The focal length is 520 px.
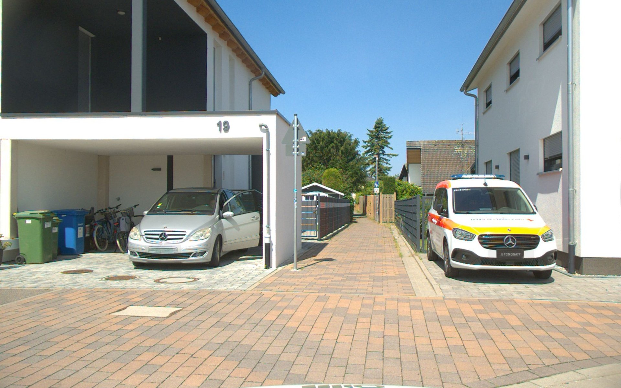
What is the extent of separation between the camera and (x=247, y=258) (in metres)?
12.0

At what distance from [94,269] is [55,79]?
557 centimetres

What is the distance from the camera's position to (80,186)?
14295 millimetres

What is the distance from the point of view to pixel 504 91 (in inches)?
647

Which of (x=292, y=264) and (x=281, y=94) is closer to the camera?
(x=292, y=264)

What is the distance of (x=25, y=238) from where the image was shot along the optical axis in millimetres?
11077

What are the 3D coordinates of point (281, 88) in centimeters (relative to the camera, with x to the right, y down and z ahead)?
(-156, -450, 2413)

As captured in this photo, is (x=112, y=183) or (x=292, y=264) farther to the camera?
(x=112, y=183)

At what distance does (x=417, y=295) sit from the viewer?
750 cm

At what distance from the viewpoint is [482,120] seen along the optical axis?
2040cm

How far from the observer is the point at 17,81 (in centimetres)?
1168

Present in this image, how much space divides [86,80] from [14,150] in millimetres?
4197

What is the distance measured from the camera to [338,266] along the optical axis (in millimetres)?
11066

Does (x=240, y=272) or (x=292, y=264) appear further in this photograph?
(x=292, y=264)

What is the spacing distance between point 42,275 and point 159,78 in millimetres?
7368

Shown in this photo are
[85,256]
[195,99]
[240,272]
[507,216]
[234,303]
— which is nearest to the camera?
[234,303]

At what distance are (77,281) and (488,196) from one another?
28.8 feet

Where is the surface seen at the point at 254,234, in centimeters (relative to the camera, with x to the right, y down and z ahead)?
(-137, 93, 1170)

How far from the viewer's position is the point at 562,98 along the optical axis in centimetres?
1076

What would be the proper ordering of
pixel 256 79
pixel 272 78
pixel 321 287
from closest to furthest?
pixel 321 287, pixel 256 79, pixel 272 78

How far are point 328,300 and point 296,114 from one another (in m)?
4.28

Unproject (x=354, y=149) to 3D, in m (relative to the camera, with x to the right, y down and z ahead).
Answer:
(3.51, -3.48, 46.61)

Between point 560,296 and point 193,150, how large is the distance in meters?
9.46
